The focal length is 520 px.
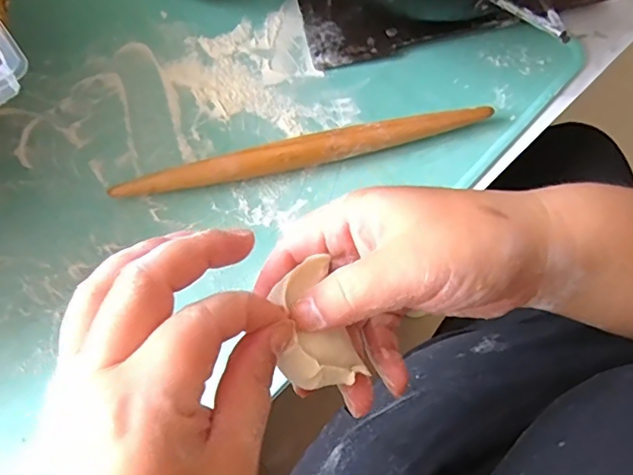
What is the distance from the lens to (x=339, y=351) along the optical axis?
0.211 metres

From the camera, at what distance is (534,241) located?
197 mm

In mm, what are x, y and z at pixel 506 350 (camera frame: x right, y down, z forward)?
(129, 76, 353)

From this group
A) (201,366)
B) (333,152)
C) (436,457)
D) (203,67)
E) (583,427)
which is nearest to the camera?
(201,366)

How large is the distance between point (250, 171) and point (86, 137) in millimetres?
157

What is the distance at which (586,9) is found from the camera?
1.677 ft

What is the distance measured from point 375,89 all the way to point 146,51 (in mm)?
221

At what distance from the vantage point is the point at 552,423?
0.679 ft

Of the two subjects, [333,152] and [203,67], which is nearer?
[333,152]

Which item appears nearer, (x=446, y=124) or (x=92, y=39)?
(x=446, y=124)

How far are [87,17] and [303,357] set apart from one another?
1.524ft

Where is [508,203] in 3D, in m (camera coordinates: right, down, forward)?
(0.075, -0.013, 0.204)

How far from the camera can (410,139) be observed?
17.49 inches

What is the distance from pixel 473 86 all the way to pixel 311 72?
0.492 feet

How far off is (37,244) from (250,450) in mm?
338

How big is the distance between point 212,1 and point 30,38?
7.06 inches

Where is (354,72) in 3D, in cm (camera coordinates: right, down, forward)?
(3.5, -15.3, 48.2)

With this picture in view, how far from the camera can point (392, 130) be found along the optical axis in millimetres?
436

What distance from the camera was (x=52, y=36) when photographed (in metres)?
0.507

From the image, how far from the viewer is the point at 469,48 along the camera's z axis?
0.492m

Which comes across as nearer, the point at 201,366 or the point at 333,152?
the point at 201,366

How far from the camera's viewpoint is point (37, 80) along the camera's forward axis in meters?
0.488

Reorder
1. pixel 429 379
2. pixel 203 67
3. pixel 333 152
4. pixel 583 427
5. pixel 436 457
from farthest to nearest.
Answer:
1. pixel 203 67
2. pixel 333 152
3. pixel 429 379
4. pixel 436 457
5. pixel 583 427
